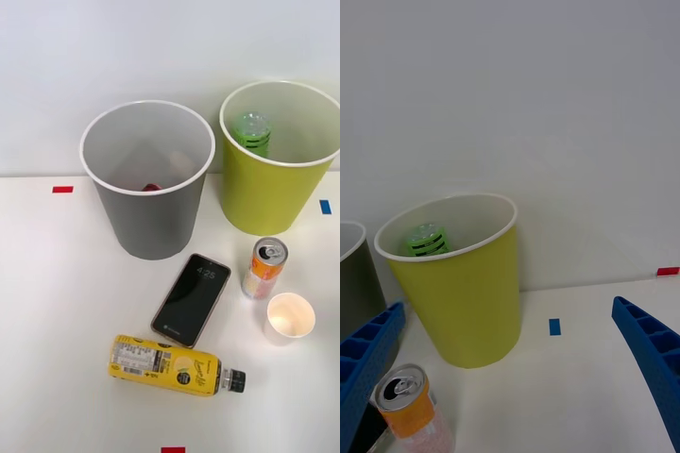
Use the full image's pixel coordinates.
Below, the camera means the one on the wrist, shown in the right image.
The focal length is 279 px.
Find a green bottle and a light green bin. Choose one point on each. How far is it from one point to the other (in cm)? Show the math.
Green bottle: at (427, 239), depth ≈ 43.9 cm
Light green bin: at (471, 311), depth ≈ 37.8 cm
Gap across the image ≈ 12.3 cm
Depth gap = 43.9 - 37.8 = 6.1 cm
Straight-line distance = √(gap across the image² + depth gap²) = √(12.3² + 6.1²) = 13.7 cm
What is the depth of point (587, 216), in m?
0.504
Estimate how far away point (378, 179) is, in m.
0.483
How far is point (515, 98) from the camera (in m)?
0.417
